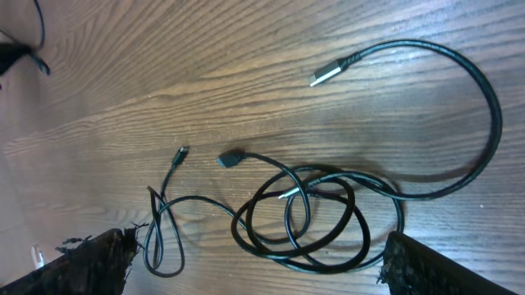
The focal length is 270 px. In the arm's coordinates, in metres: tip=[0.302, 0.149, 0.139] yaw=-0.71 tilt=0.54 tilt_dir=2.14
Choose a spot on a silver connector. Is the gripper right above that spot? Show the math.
Silver connector: pixel (332, 69)
Going straight down, the gripper lands at: (352, 145)
Offset right in the picture ≈ -0.019 m
Offset up in the picture ≈ 0.060 m
Picture right, in the arm's axes = (cos(yaw), sin(yaw)) = (cos(-0.71), sin(-0.71)) = (0.758, -0.652)
Picture up, in the arm's axes = (-sin(yaw), cos(yaw)) = (0.652, 0.758)
Move = offset right · picture right + offset up · picture up = -0.019 · (0.758, -0.652) + 0.060 · (0.652, 0.758) = (0.025, 0.058) m
Goal = tip + move = (0.302, 0.149) + (0.025, 0.058) = (0.327, 0.207) m
Distance to move = √(0.025² + 0.058²) = 0.063 m
Lined up (within 0.02 m)? 0.063 ≥ 0.02, so no
